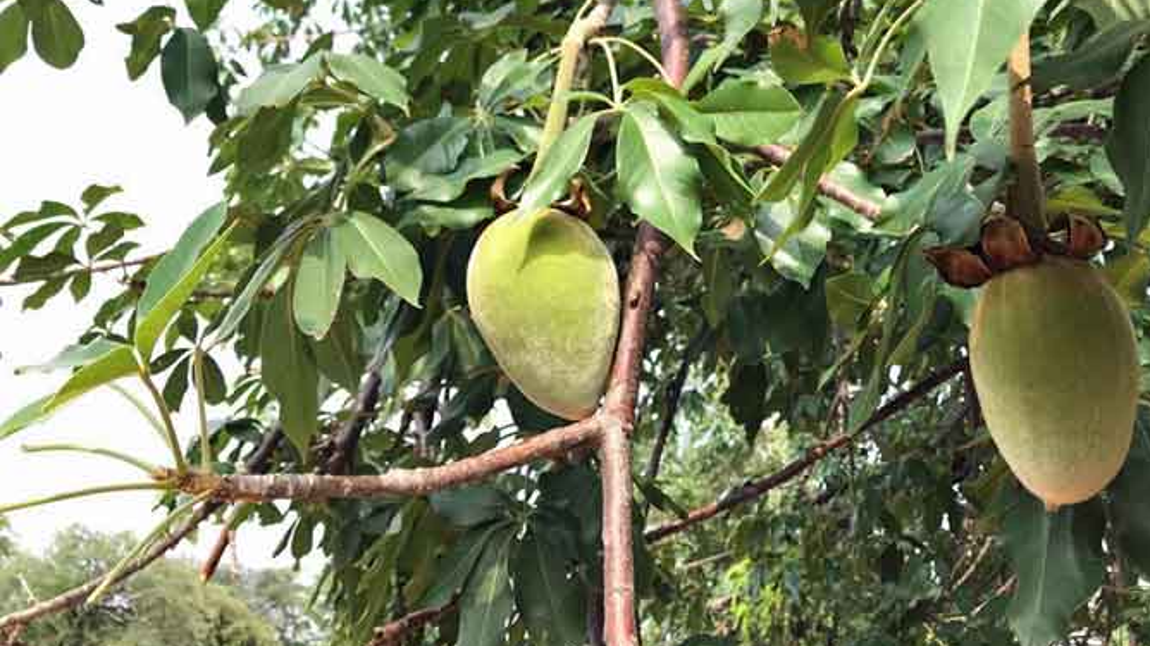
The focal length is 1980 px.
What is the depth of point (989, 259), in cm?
97.7
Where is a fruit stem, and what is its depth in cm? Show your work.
Pixel: (1023, 142)
Endpoints: (1023, 33), (1032, 233)
Apparent size = √((1032 - 1023)² + (233 - 33)²) = 200 px
Actual size ≈ 9.5 cm
Distance from the camera = focal length × actual size / apparent size = 1980 × 9.5 / 200 = 94.0 cm
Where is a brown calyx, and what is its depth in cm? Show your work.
Pixel: (1014, 248)
Endpoints: (933, 266), (1102, 229)
Apparent size = √((1102 - 933)² + (266 - 229)²) = 173 px
Actual size ≈ 8.5 cm
Distance from the camera = focal length × actual size / apparent size = 1980 × 8.5 / 173 = 97.3 cm
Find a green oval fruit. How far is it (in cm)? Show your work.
Pixel: (1056, 376)
Endpoints: (1040, 262), (1075, 502)
Apparent size = √((1075 - 1040)² + (502 - 262)²) = 243 px
Actual size ≈ 11.5 cm
Distance from the camera = focal length × actual size / apparent size = 1980 × 11.5 / 243 = 93.7 cm
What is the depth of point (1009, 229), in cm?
97.0
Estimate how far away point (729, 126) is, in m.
1.238
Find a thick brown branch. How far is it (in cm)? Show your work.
Pixel: (396, 476)
Endpoints: (186, 490), (599, 431)
Apparent size = √((599 - 186)² + (490 - 431)²) = 417 px
Actual size ≈ 20.1 cm
Distance from the camera = focal length × actual size / apparent size = 1980 × 20.1 / 417 = 95.4 cm
